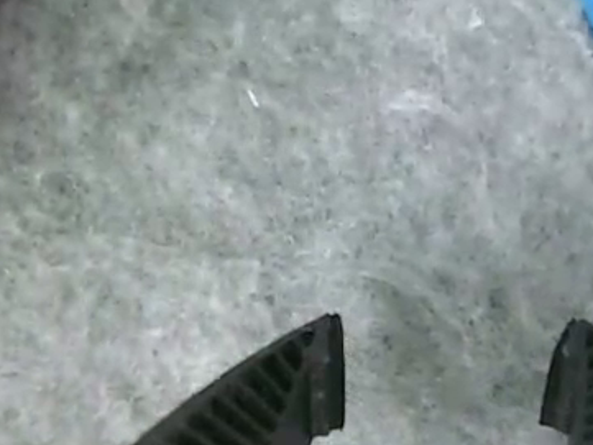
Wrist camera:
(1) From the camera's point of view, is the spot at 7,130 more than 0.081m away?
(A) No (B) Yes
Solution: B
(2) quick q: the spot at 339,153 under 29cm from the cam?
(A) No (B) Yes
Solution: B
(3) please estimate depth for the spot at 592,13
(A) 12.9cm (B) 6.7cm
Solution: A
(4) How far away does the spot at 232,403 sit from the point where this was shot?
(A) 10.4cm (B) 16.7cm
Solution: A
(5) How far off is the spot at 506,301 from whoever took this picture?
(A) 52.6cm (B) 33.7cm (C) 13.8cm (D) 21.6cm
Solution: C
